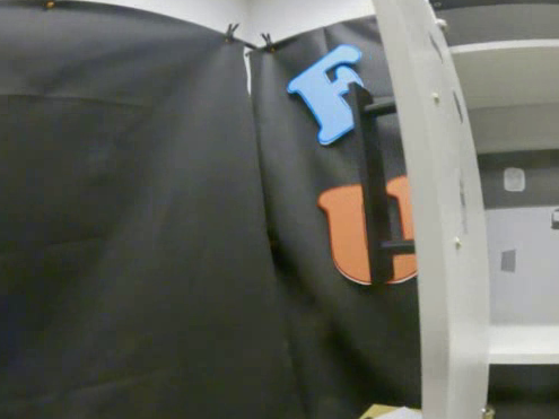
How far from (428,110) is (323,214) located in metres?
0.906

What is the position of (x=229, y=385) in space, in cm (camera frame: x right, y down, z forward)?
(-14.7, 51.8, 84.5)

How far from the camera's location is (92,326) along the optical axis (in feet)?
2.237

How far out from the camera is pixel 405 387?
873mm

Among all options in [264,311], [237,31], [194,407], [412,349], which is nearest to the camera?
[194,407]

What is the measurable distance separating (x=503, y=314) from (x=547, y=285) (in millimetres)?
104

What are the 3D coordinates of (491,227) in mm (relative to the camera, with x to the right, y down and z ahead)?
(373, 20, 563)

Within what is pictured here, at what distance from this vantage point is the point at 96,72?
0.828m

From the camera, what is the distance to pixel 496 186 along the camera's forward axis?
566 millimetres

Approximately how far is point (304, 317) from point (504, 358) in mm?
812

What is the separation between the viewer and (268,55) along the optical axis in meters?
1.244

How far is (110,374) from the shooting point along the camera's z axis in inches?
26.28

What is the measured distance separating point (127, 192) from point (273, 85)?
0.671 meters

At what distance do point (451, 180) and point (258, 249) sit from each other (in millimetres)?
877

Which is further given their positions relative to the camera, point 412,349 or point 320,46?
point 320,46

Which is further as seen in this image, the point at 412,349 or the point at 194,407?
the point at 412,349

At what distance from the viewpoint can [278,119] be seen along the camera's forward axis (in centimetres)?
117.8

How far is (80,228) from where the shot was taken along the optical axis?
0.731 m

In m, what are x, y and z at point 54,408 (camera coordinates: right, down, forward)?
(-0.514, 0.431, 0.556)

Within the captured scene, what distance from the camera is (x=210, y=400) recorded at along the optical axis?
79.6 cm

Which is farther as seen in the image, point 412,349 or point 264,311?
point 264,311

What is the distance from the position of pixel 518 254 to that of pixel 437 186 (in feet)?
1.659

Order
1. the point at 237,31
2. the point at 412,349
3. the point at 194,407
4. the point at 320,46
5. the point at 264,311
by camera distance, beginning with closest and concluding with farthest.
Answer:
1. the point at 194,407
2. the point at 412,349
3. the point at 264,311
4. the point at 320,46
5. the point at 237,31
